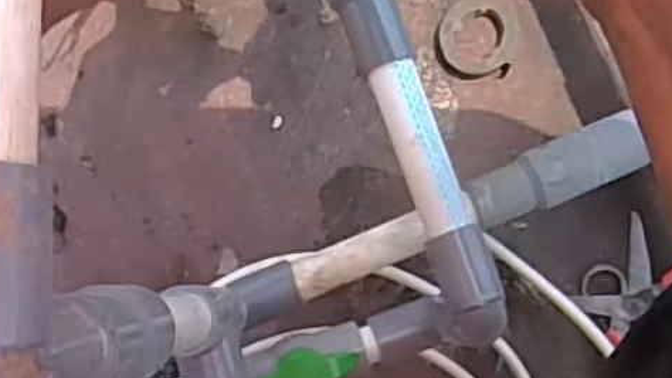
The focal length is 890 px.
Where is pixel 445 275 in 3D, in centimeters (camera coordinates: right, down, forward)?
(6.0, 4.7, 48.4)

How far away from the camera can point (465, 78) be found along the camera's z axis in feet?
2.116

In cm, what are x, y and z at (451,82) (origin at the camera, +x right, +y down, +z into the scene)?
(8.6, -7.9, 65.3)

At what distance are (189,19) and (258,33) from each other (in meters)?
0.053

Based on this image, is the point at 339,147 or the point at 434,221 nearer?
the point at 434,221

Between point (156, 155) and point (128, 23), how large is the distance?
0.101m

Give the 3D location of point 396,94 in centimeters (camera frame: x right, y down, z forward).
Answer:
(3.3, -5.2, 48.2)

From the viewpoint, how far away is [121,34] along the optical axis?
0.670m

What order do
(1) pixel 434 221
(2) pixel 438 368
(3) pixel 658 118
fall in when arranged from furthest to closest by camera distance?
(2) pixel 438 368, (1) pixel 434 221, (3) pixel 658 118

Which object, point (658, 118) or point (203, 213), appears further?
point (203, 213)

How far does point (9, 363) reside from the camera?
18.3cm

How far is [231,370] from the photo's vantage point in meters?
0.464

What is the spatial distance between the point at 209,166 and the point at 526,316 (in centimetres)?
25.6

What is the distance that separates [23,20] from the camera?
18.9cm

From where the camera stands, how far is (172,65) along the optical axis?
26.24 inches

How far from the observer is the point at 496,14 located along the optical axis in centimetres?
64.6

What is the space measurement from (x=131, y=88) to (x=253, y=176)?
0.112 m

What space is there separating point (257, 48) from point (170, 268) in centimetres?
17.2

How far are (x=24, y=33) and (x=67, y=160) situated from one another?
488 mm

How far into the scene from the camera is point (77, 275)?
663mm

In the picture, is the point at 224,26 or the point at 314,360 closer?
the point at 314,360

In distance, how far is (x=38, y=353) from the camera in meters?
0.190

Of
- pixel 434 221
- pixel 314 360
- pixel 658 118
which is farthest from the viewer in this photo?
pixel 314 360
